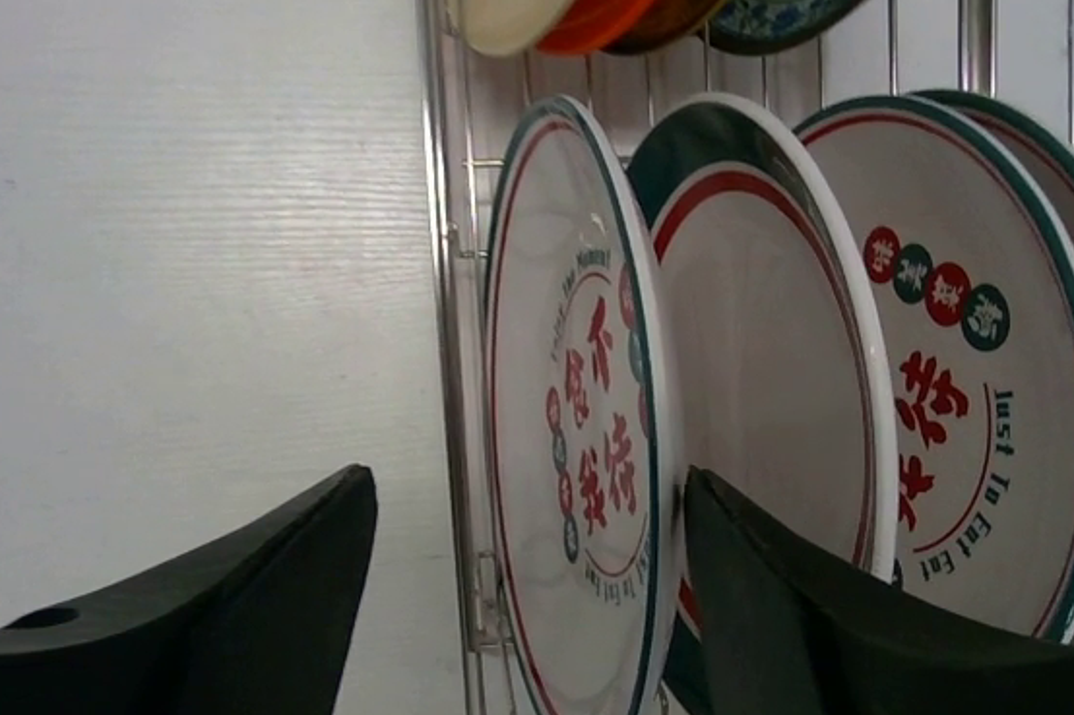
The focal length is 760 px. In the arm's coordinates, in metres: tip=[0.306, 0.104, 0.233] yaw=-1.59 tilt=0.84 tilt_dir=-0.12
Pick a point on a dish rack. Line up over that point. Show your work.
Dish rack: pixel (448, 409)
Going straight down, the gripper lands at: (495, 412)
Offset right in the image ~ -0.021 m
Offset up in the image ~ 0.002 m
Image right, in the arm's axes = (cos(yaw), sin(yaw)) = (cos(-1.59), sin(-1.59)) = (-0.019, -1.000)
Image up, in the arm's axes = (-sin(yaw), cos(yaw)) = (1.000, -0.019)
Move = offset right * image right + offset up * image up = -0.021 * (-0.019, -1.000) + 0.002 * (1.000, -0.019) = (0.002, 0.021) m
New position = tip + move = (0.306, 0.104) + (0.002, 0.021) = (0.308, 0.125) m
Length of the move = sqrt(0.002**2 + 0.021**2) = 0.021 m
Already lined up (within 0.02 m)? 0.021 >= 0.02, so no
